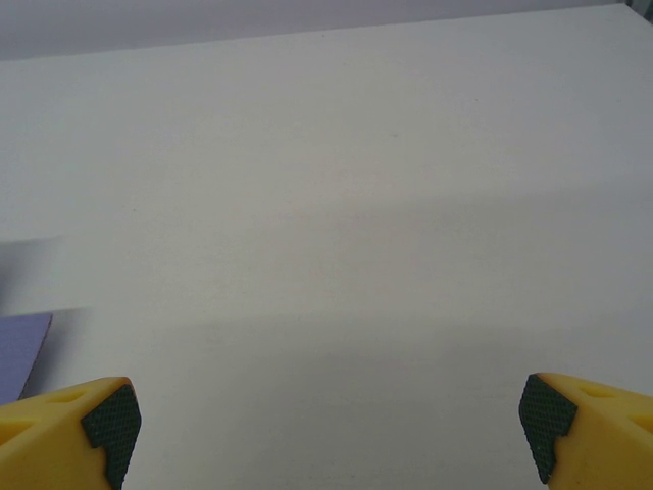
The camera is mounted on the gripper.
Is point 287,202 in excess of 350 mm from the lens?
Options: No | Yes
No
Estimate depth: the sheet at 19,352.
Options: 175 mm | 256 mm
175 mm
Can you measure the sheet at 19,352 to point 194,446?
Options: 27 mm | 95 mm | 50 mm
95 mm
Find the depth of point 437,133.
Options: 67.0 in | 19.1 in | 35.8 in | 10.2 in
10.2 in
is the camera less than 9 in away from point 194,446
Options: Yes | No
Yes
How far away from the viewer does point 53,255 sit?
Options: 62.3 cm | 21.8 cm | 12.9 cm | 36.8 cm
21.8 cm
